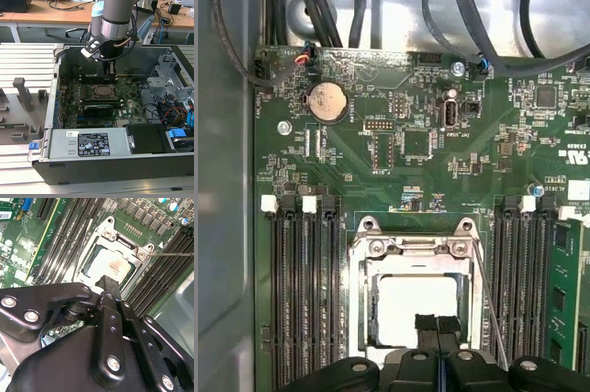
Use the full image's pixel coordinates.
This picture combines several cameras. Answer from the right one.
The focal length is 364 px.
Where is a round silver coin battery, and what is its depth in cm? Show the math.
Position in the image: (327, 103)
Edges: (316, 85), (338, 116)
Apparent size = sqrt((338 - 316)**2 + (116 - 85)**2) = 38 px
Physical size ~ 2.1 cm
Depth = focal length * physical size / apparent size = 364 * 2.1 / 38 = 20.1 cm
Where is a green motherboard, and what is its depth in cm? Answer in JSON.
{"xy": [398, 152], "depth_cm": 20.6}
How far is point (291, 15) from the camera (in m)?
0.212
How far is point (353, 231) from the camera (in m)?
0.207
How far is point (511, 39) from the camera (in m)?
0.220
